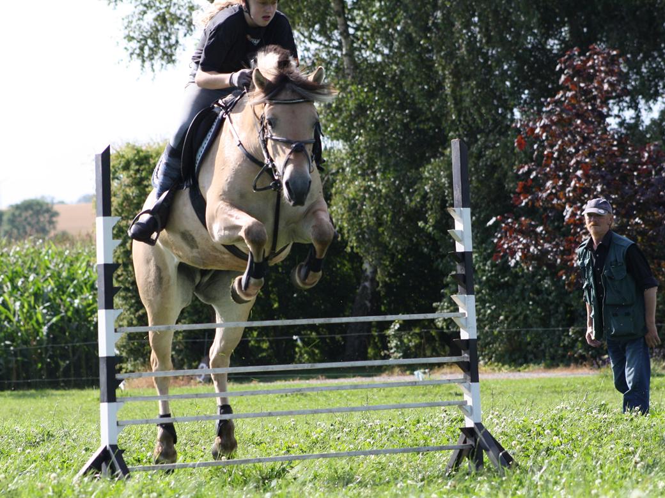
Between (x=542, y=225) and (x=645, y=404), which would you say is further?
(x=542, y=225)

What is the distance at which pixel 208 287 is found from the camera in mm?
12991

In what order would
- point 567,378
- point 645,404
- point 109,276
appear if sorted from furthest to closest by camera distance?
point 567,378
point 645,404
point 109,276

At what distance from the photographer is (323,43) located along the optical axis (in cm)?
3506

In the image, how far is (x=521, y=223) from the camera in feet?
82.0

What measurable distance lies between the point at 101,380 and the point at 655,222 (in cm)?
1491

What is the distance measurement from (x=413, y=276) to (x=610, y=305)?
904 inches

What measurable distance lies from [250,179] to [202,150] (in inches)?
39.7

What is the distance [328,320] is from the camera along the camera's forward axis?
9313 mm

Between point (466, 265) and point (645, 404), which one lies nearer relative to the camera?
point (466, 265)

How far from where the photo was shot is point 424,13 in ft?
98.6

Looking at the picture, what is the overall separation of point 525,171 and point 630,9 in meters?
5.74

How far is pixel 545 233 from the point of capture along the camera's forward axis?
977 inches

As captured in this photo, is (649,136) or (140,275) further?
(649,136)

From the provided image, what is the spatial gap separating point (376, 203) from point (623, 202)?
915 cm

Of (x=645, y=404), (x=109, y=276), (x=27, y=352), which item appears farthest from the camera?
(x=27, y=352)

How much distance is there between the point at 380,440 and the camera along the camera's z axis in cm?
1169

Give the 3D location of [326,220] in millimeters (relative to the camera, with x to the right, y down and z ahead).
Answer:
(-37, -173, 10008)

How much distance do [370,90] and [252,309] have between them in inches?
246

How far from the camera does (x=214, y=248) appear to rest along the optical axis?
36.5 ft

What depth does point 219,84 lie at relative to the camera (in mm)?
10724

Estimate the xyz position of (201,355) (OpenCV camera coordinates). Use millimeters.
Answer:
(-2650, 2160, 33299)

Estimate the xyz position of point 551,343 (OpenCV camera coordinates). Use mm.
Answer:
(4107, 1769, 30927)
